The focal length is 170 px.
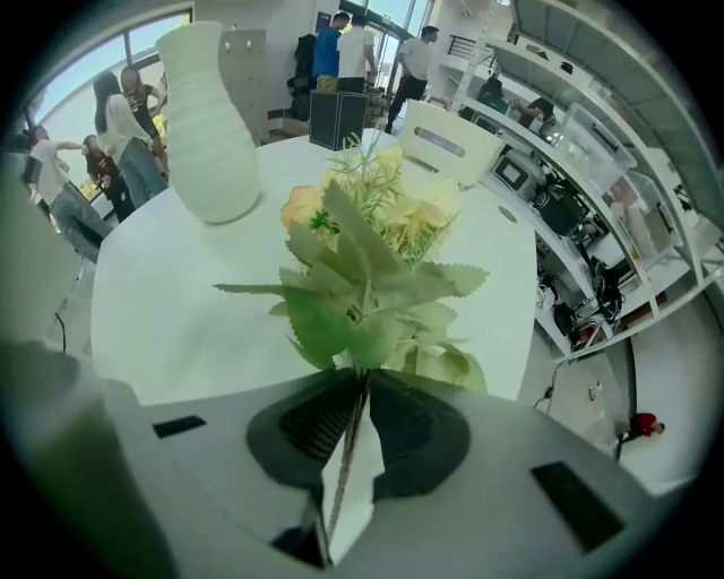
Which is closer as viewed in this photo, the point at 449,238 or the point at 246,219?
the point at 246,219

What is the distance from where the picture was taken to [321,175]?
0.237 meters

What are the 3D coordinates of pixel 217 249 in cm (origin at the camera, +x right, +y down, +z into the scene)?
(-15.0, -4.0, 14.5)

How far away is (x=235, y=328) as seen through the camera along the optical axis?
114 mm

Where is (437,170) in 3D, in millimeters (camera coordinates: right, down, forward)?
(167, -260, 315)

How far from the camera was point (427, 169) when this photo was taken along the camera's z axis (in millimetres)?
319

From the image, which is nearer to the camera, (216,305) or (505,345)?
(216,305)

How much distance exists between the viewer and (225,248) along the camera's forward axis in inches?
5.79

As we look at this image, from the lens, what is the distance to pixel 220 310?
0.387 ft

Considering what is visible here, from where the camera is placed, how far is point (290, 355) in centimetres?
11.3

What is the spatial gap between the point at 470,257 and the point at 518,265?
0.117m

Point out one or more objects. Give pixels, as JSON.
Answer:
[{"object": "thin stem", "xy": [353, 425]}, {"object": "vase", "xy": [213, 123]}]

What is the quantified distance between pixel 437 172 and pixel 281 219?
34.0 centimetres

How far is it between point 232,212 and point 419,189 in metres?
0.280

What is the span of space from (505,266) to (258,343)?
0.315 m

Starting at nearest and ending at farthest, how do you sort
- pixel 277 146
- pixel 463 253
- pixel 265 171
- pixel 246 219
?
pixel 246 219 → pixel 463 253 → pixel 265 171 → pixel 277 146

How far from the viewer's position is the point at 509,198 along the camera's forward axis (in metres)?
0.760

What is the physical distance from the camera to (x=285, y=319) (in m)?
0.126
